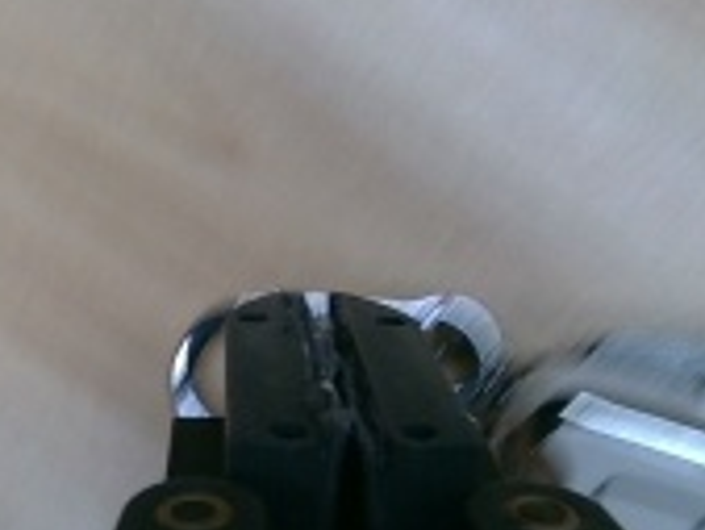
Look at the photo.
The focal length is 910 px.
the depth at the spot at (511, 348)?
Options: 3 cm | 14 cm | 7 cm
14 cm

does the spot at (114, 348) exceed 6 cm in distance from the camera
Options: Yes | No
Yes

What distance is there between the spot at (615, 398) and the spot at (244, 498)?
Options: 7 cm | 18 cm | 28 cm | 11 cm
7 cm

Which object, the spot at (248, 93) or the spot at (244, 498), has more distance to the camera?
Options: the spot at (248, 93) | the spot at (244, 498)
the spot at (248, 93)

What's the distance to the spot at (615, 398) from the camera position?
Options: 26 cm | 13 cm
13 cm

